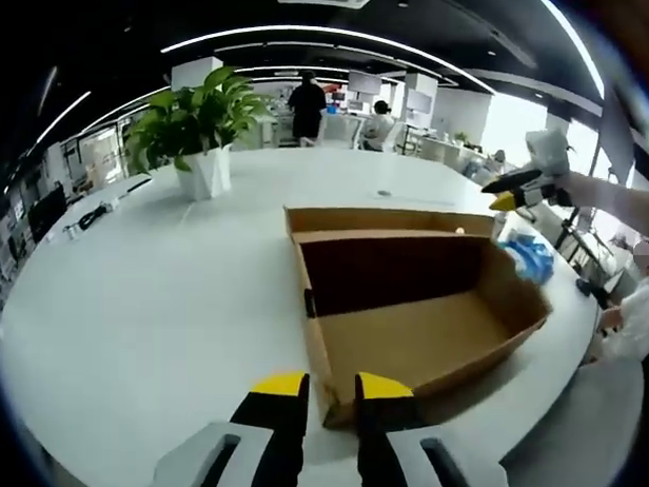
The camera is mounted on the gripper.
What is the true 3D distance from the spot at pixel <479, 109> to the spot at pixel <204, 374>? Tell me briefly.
About 5892 millimetres, straight-line.
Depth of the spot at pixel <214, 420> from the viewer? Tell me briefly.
I'd estimate 140 millimetres.
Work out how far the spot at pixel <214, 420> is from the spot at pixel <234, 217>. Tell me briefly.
The distance is about 371 millimetres.
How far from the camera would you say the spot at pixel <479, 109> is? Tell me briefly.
It's roughly 3473 millimetres from the lens.
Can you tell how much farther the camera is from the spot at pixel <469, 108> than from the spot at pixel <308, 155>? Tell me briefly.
2832 millimetres.
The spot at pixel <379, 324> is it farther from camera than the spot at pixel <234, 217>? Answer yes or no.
no
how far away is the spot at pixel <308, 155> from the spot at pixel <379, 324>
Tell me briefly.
That's roughly 796 millimetres.
